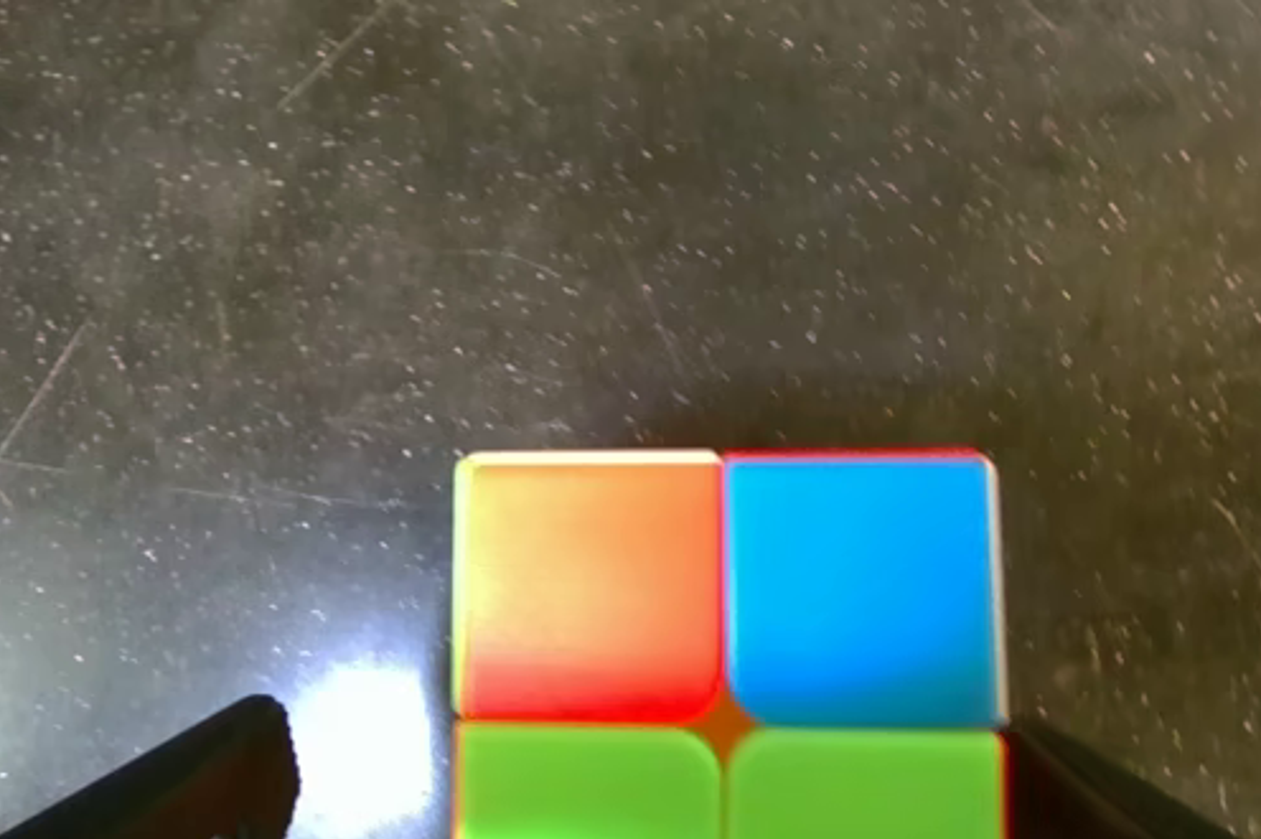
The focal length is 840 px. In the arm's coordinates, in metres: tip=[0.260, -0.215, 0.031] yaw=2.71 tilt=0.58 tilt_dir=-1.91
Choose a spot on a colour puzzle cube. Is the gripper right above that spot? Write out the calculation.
Colour puzzle cube: at (725, 687)
Where the gripper would land: (641, 721)
Offset right in the picture ≈ 0.009 m
Offset up in the picture ≈ 0.010 m
Picture right, in the arm's axes = (cos(yaw), sin(yaw)) = (cos(2.71), sin(2.71)) = (-0.908, 0.418)
Picture up, in the arm's axes = (-sin(yaw), cos(yaw)) = (-0.418, -0.908)
Move = offset right × picture right + offset up × picture up = 0.009 × (-0.908, 0.418) + 0.010 × (-0.418, -0.908) = (-0.012, -0.005) m
New position = tip + move = (0.260, -0.215) + (-0.012, -0.005) = (0.248, -0.220) m
Distance to move = √((-0.012)² + (-0.005)²) = 0.013 m
Lined up (within 0.02 m)? 0.013 < 0.02, so yes
